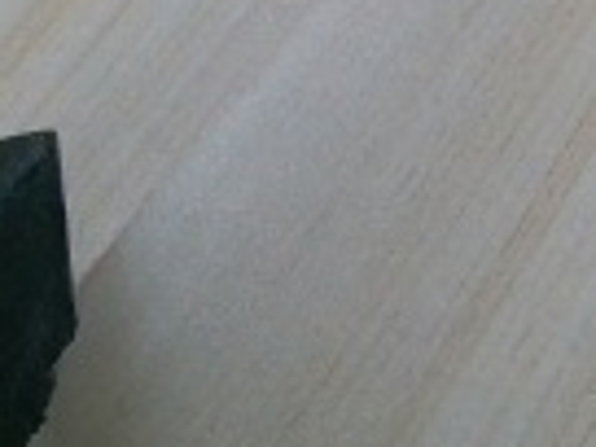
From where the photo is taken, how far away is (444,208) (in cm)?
11.0

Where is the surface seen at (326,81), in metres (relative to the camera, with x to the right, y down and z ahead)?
(0.004, -0.018, 0.118)

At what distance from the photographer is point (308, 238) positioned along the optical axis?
110 millimetres

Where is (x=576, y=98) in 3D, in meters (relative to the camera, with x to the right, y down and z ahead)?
(0.035, -0.015, 0.115)

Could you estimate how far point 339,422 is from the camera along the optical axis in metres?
0.10

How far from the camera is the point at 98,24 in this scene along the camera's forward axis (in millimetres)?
122

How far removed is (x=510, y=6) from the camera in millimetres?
120

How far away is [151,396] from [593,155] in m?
0.06

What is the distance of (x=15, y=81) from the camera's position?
120 millimetres

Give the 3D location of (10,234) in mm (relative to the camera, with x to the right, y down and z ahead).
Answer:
(-23, 1, 79)

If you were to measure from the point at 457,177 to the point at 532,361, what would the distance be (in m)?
0.02

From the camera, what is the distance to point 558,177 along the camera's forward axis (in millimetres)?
111

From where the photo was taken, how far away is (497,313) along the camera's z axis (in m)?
0.11

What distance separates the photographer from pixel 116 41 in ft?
0.40

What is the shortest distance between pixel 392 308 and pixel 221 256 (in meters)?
0.02

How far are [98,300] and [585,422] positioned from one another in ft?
0.18

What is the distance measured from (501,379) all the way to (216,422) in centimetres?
3.1
